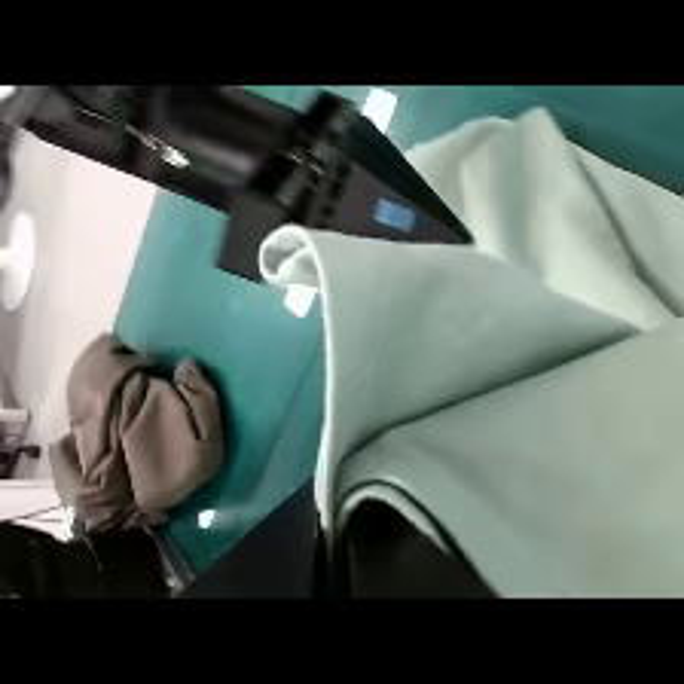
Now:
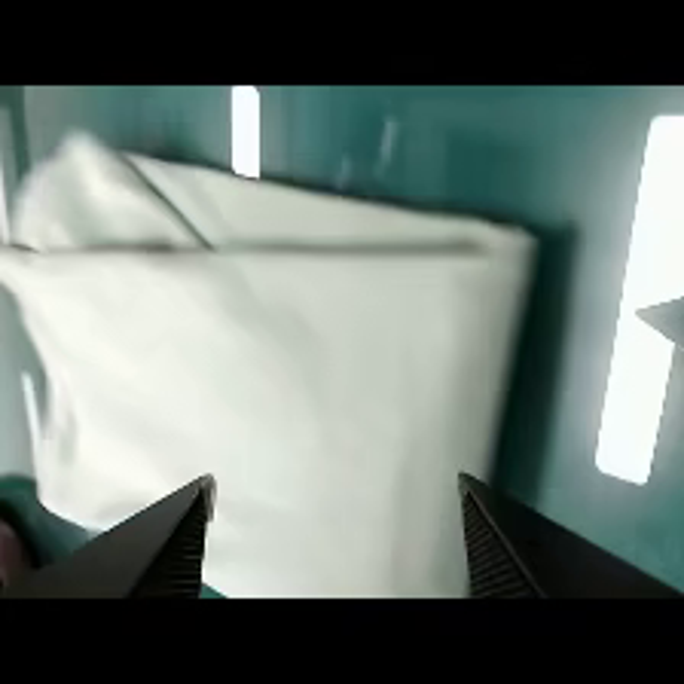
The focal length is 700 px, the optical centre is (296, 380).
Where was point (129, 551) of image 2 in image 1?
on the gripper
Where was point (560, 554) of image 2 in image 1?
on the gripper
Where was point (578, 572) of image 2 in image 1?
on the gripper
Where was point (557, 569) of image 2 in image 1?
on the gripper
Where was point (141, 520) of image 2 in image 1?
on the gripper
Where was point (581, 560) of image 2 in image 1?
on the gripper
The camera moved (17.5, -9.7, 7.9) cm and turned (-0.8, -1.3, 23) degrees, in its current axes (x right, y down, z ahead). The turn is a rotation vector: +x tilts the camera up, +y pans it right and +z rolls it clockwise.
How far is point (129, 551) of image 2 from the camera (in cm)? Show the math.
Same point in image 1: it moves with the camera, so can't triangulate
Depth by eye ≈ 12.5 cm
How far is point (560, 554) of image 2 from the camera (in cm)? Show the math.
Same point in image 1: it moves with the camera, so can't triangulate
Depth by eye ≈ 11.8 cm
